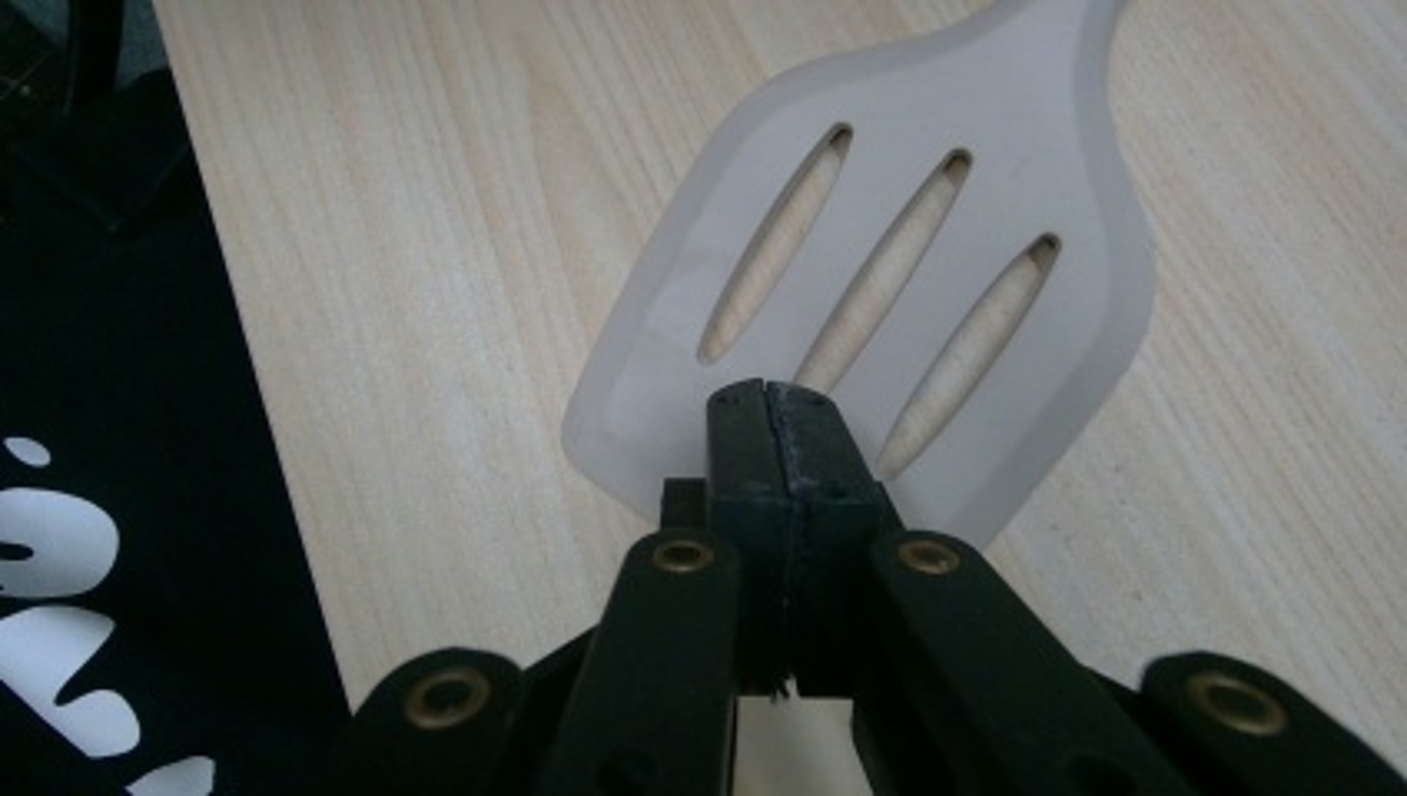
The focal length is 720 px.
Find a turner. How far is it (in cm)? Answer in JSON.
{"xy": [963, 346], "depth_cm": 11.7}
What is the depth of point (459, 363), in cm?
12.7
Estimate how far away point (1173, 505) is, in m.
0.109
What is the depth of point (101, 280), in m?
0.153
